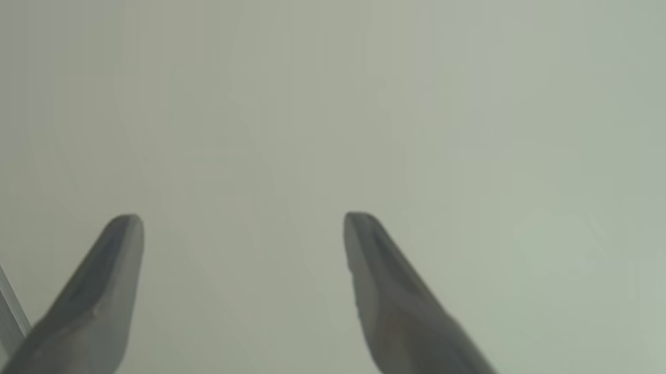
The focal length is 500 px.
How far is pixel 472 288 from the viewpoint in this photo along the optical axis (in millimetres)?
833

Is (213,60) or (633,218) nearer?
(213,60)

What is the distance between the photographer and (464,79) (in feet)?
2.187

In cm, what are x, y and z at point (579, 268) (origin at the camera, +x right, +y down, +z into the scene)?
(37.1, 12.4, 84.0)

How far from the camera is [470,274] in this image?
0.818m

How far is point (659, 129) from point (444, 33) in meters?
0.337

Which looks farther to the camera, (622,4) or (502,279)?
(502,279)

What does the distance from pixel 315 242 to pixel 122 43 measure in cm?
38.7

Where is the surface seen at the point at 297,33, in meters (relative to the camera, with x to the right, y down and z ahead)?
(-0.044, -0.188, 0.606)

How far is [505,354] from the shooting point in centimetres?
90.3

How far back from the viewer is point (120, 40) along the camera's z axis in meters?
0.576

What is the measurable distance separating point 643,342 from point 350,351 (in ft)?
1.624

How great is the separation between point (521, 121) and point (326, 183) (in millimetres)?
269

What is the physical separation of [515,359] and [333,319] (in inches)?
12.89

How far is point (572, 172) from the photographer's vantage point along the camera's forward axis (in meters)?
0.755

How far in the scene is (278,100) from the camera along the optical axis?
64.3 cm

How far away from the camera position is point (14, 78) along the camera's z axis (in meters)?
0.577

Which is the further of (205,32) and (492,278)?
(492,278)

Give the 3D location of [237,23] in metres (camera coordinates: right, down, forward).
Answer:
(-0.116, -0.198, 0.589)

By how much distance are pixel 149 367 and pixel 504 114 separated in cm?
68.0

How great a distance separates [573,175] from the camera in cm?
75.8
